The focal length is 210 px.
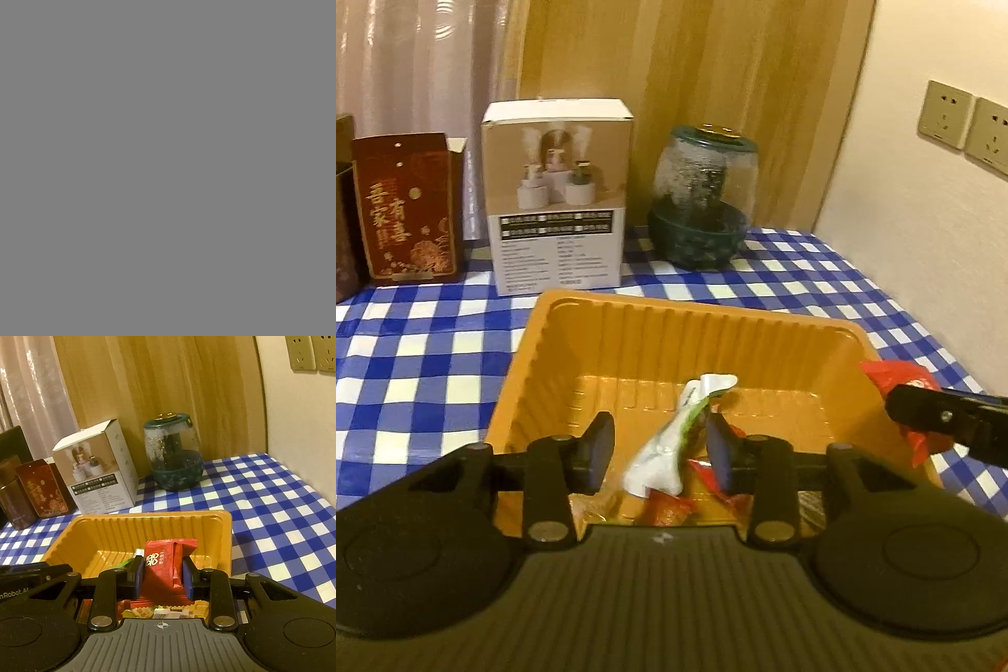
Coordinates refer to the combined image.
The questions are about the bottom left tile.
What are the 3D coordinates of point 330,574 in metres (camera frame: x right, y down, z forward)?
(0.227, 0.095, 0.213)

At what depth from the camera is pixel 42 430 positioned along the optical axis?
125.0 cm

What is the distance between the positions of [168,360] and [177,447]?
0.236 metres

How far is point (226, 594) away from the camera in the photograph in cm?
7.2

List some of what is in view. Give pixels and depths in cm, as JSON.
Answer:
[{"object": "red snack packet", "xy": [167, 569], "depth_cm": 13.1}, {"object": "checked counter", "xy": [288, 518], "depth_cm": 32.8}]

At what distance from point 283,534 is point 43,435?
1560mm

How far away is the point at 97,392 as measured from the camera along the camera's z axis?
1.469 feet

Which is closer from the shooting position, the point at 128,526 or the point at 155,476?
the point at 128,526

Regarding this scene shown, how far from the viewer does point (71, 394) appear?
0.439 m

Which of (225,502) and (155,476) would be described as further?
(155,476)

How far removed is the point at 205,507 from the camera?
0.408 meters

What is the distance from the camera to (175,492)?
482 millimetres

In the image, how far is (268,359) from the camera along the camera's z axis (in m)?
0.387

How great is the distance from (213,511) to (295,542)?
146 millimetres

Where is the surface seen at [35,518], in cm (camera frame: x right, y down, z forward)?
(-37.8, 4.1, 51.0)

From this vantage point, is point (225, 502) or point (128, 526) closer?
point (128, 526)

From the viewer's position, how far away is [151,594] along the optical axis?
0.126 m

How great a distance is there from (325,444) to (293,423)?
11.7 centimetres
